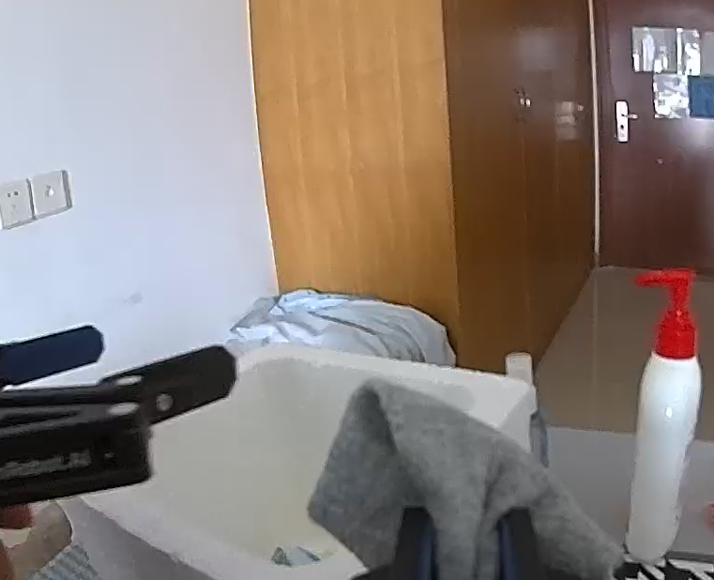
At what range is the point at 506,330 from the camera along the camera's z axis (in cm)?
190.2

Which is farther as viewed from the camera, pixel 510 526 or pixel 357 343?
pixel 357 343

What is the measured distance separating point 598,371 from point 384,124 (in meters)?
1.436

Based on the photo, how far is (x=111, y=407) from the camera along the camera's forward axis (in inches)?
5.66

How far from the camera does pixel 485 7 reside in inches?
61.32

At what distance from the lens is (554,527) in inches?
4.16

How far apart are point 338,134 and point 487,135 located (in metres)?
0.441

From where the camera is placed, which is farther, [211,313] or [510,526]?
[211,313]

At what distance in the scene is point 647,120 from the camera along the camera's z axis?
3.270 metres

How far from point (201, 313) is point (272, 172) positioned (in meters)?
0.470

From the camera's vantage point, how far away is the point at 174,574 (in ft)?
0.607

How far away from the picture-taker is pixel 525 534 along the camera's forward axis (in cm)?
9.4

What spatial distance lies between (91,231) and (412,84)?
0.840m

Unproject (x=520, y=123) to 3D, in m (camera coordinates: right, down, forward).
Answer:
(0.557, -0.608, 1.940)

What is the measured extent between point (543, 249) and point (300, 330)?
1.248 meters

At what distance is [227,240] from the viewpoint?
1.594 m

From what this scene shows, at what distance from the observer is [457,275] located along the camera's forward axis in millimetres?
1492

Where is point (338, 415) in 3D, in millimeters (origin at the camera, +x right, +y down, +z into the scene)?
(-12, 72, 330)

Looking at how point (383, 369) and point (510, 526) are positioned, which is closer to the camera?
point (510, 526)

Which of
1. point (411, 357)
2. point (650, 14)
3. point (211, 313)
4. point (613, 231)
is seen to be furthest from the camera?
point (613, 231)

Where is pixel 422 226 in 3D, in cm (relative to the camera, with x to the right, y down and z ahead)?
(16.8, -16.6, 149.6)

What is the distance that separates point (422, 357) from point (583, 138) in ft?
7.396

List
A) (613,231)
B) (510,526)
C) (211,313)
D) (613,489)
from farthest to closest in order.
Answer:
(613,231) → (211,313) → (613,489) → (510,526)
